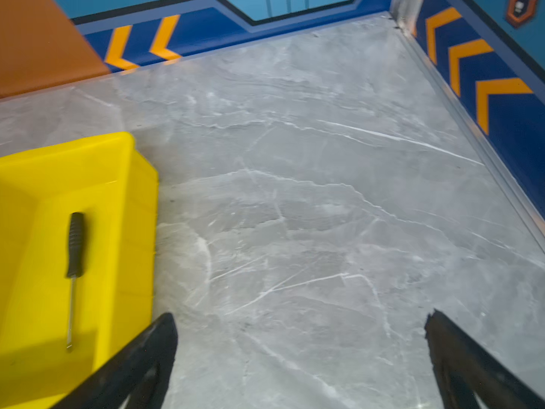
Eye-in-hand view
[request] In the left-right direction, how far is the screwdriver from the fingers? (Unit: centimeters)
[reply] Roughly 26.0 centimetres left.
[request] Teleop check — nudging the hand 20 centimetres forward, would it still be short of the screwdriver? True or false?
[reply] False
